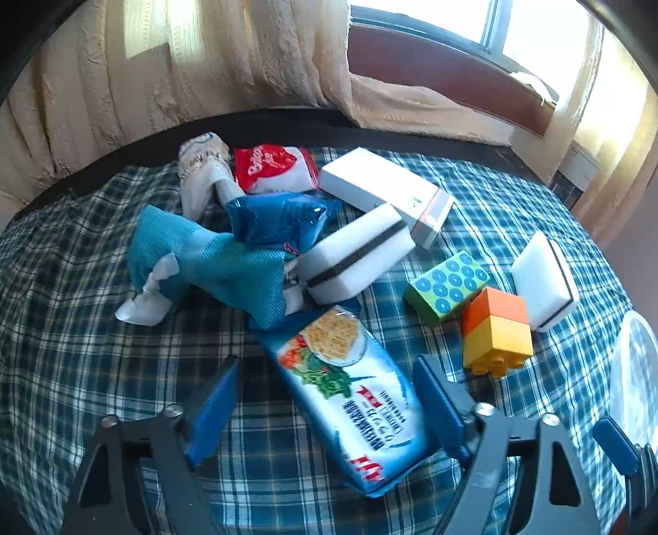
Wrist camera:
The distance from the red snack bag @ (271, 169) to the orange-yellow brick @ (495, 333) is 0.190 metres.
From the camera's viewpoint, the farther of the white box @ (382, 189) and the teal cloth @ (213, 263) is the white box.
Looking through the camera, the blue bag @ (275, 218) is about 0.108 metres away.
